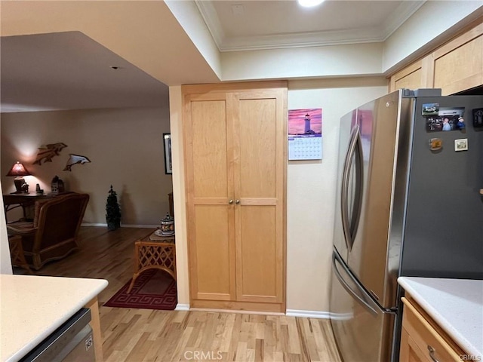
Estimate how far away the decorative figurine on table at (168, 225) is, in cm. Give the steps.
Edge pixels: (166, 213), (167, 235)
Real size: about 25.7 cm
Size in the image = sqrt((167 - 166)^2 + (235 - 213)^2) = 22 px
Focal length: about 250 px
Distance from the camera = focal length * real size / size in the image = 250 * 25.7 / 22 = 292.0 cm
